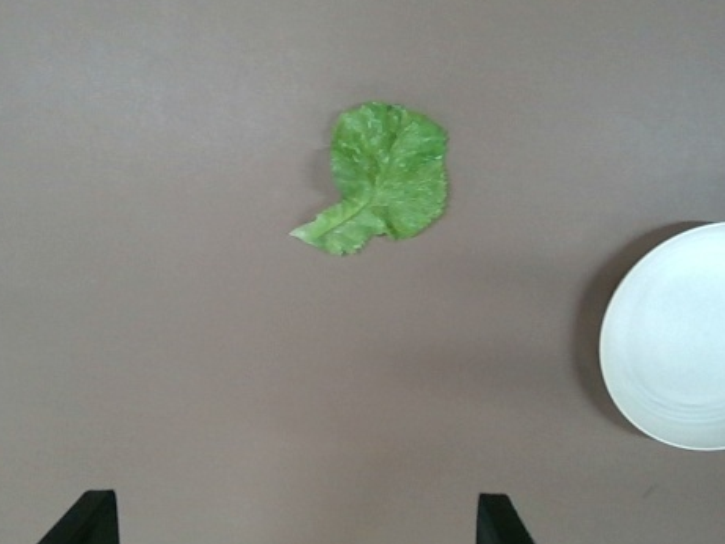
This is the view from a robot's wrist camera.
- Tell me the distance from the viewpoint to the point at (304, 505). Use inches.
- The depth is 25.5 inches.
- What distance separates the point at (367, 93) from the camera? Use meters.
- Roughly 0.579 meters from the viewpoint.
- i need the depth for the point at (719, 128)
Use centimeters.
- Close to 58.3 centimeters.
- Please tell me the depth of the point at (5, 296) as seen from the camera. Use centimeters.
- Estimated at 61.0 centimeters.
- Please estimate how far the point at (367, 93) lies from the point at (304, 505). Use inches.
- About 17.0 inches apart.
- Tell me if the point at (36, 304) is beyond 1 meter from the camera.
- no
